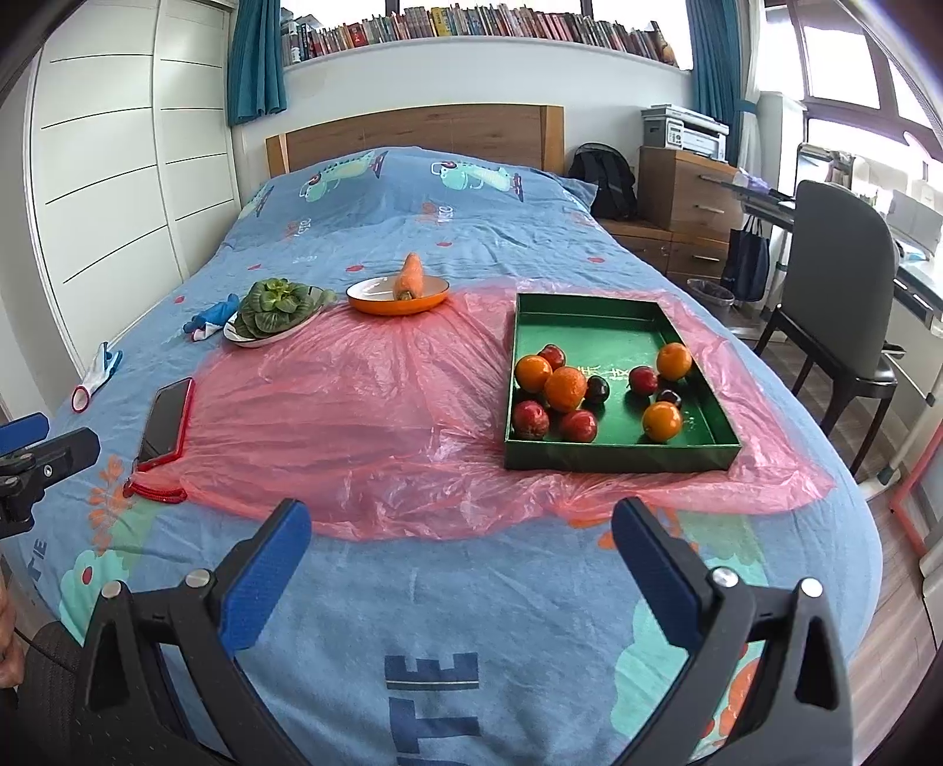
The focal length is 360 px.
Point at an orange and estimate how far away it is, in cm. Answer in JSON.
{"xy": [564, 389], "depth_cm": 32.7}
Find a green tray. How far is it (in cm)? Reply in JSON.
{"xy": [604, 336], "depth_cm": 46.1}
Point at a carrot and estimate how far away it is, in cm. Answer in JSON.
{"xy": [407, 286], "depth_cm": 54.5}
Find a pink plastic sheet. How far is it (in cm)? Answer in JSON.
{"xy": [375, 421], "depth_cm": 34.2}
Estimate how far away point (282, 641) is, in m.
0.18
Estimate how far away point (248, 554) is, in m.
0.07
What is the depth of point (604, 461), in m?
0.28
